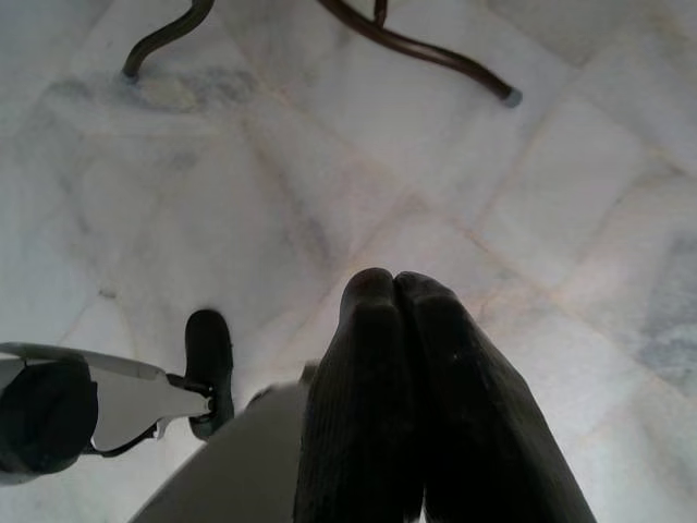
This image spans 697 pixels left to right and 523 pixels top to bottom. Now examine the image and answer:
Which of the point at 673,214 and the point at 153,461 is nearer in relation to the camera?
the point at 673,214

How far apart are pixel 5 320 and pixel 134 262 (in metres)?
0.254

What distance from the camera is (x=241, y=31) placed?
720 millimetres

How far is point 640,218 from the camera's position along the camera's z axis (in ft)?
2.026

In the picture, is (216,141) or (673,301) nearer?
(673,301)

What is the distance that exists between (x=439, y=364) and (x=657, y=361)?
0.688m

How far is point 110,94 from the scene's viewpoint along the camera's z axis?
75.0 centimetres

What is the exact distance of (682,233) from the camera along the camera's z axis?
0.609 m

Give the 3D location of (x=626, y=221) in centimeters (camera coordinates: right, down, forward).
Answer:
(39.5, -5.3, 61.9)

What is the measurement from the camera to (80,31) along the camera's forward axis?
2.600 ft

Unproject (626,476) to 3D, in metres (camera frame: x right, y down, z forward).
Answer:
(0.377, 0.295, 0.593)

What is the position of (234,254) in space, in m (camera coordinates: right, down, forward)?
(-0.178, -0.007, 0.684)

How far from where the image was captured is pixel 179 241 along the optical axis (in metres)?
0.700

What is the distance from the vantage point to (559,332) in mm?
618

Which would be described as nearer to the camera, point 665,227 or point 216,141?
point 665,227

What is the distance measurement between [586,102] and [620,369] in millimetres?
385

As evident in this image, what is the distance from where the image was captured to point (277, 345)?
664 millimetres

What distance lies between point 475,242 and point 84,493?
2.377ft

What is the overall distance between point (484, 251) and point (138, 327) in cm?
54.9

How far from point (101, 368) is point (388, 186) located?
17.37 inches

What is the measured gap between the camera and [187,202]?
0.703m
